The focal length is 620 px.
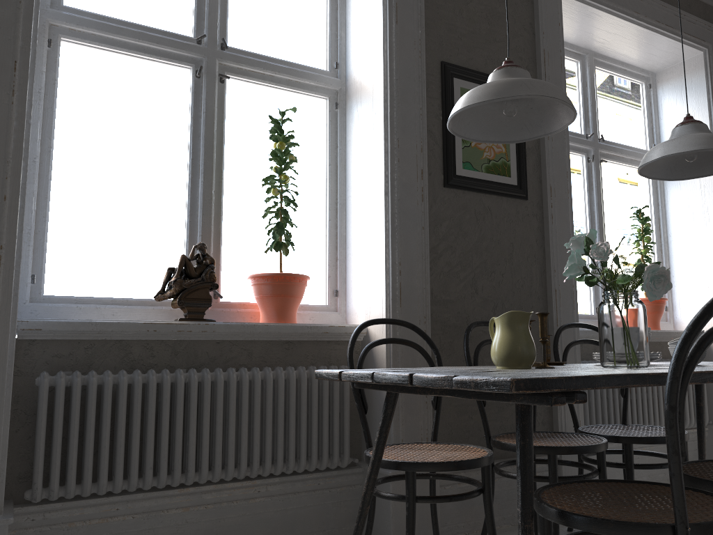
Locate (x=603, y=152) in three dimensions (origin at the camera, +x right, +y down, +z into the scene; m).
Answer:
(1.46, -0.76, 4.08)

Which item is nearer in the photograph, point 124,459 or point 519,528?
point 519,528

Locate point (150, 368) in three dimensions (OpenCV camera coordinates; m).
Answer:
(-0.87, 0.38, 2.32)

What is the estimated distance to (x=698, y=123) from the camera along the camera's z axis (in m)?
2.25

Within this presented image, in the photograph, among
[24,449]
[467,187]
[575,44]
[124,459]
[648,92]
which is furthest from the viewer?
[648,92]

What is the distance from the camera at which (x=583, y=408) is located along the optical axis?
3.41m

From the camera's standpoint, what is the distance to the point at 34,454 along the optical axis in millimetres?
2066

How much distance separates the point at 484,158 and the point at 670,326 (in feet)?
6.85

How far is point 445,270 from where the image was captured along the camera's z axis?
9.22 feet

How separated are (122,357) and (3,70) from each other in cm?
104

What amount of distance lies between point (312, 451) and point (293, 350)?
0.42m

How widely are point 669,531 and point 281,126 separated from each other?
2191mm

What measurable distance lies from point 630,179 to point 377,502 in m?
8.68

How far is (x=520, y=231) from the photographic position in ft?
10.1

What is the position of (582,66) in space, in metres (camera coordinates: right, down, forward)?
(1.32, -1.33, 4.09)

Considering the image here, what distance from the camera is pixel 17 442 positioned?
2.07 meters

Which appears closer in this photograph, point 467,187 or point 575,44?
point 467,187

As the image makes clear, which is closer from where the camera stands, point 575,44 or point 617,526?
point 617,526

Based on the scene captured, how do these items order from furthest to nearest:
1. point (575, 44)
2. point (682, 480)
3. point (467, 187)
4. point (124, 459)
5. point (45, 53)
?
point (575, 44) → point (467, 187) → point (45, 53) → point (124, 459) → point (682, 480)

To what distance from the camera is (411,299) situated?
2.66 metres

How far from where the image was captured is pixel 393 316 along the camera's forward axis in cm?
261

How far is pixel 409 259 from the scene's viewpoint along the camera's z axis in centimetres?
268

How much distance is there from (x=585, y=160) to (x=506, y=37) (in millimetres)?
1160
